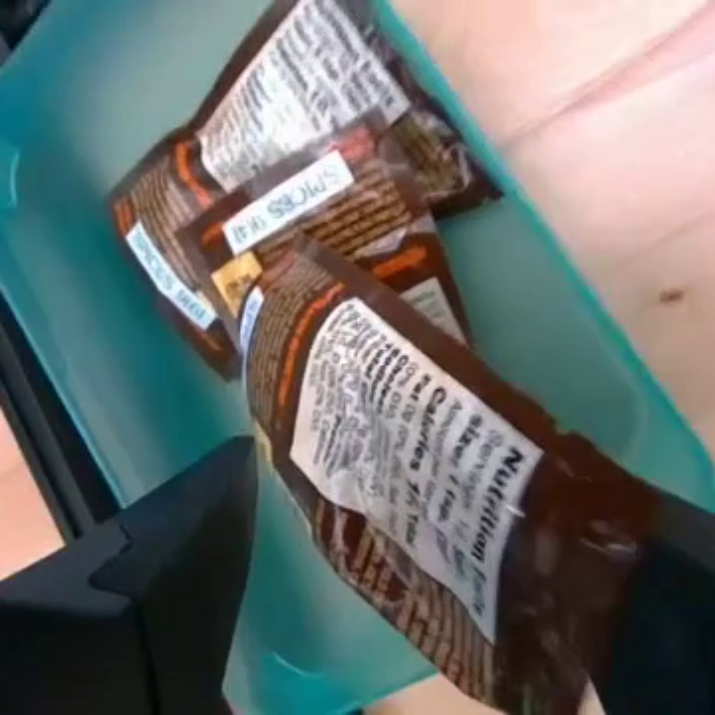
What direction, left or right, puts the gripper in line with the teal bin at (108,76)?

Left.

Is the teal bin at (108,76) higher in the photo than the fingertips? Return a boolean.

True.

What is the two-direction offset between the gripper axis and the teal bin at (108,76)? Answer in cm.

Left 7.2 cm / up 7.0 cm.

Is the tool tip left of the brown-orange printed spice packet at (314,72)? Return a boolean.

False

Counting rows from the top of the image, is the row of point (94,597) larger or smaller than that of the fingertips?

Larger.

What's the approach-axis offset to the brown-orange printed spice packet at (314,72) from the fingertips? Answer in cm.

9.0 cm.

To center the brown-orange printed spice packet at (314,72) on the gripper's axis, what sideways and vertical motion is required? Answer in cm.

Left 1.5 cm / up 7.0 cm.

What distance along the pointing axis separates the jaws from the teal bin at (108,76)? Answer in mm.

97 mm.

